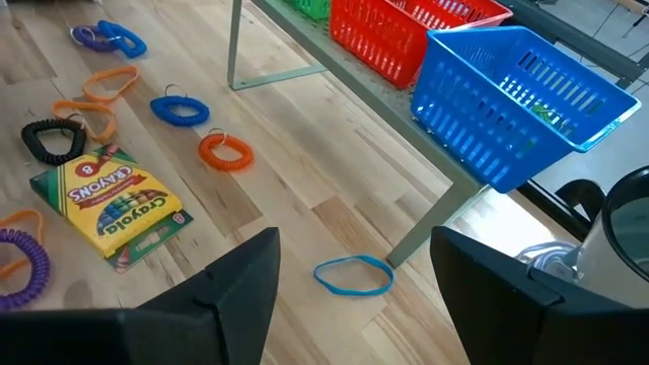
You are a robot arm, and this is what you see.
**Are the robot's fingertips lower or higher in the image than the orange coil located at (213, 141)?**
lower

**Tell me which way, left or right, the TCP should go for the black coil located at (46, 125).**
left

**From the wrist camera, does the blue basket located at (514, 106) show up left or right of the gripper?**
right

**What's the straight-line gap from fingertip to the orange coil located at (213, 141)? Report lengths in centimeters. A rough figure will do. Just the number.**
29

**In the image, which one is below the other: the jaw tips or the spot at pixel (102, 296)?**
the spot at pixel (102, 296)

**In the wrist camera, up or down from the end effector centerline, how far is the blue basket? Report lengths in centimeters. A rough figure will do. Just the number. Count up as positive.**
3

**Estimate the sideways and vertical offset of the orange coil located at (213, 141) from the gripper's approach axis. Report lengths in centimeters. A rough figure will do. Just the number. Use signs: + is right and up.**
-14, -3

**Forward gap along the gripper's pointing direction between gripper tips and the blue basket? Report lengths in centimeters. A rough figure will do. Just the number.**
9

